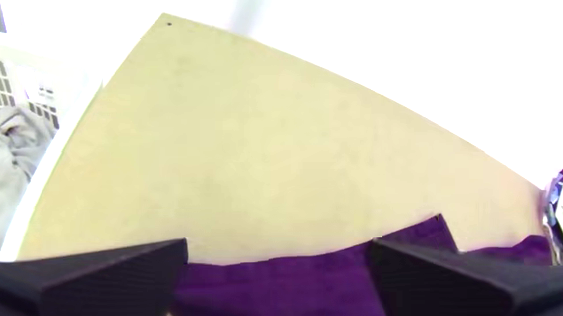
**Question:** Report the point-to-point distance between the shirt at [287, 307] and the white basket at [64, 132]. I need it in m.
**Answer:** 0.297 meters

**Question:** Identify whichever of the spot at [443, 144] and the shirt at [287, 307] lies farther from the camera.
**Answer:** The spot at [443, 144]

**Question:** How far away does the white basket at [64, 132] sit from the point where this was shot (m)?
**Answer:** 0.275 meters

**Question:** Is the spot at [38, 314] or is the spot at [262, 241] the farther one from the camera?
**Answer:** The spot at [262, 241]

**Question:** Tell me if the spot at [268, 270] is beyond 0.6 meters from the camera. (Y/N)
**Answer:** N

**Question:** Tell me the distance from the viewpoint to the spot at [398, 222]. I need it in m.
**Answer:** 0.367 meters

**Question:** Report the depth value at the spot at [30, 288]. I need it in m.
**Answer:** 0.038 meters

